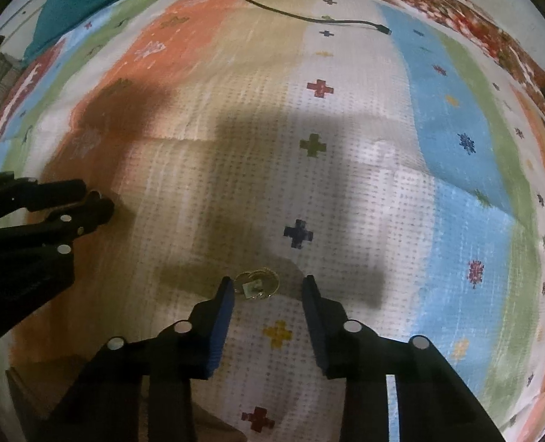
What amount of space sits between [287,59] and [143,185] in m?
0.154

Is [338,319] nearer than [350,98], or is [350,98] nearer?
[338,319]

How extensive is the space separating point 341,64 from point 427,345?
0.212 metres

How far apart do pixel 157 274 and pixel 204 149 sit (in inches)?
3.25

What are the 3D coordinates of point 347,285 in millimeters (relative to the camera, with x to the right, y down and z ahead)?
(41, 35, 117)

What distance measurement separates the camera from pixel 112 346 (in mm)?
60

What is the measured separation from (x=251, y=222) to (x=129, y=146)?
11.1 centimetres

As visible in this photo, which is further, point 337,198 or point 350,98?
point 350,98

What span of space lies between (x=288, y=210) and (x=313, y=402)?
0.367 ft

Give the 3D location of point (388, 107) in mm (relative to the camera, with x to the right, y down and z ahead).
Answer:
(92, -91, 151)

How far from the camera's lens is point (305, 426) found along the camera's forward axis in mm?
93

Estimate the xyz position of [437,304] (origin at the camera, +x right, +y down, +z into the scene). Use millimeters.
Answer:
(106, 52, 113)

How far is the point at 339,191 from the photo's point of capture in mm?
131

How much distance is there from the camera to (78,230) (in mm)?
94

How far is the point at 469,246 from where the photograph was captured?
12.1cm

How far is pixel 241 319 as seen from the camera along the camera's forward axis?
0.373 ft

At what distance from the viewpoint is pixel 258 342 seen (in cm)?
11.0

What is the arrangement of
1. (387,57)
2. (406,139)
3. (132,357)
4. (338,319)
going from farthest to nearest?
(387,57)
(406,139)
(338,319)
(132,357)

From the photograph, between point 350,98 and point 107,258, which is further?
point 350,98

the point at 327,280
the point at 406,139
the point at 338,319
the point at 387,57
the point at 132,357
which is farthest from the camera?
the point at 387,57

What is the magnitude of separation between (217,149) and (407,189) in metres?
0.123

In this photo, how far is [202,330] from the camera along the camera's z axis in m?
0.073

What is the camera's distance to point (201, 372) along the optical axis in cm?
5.9
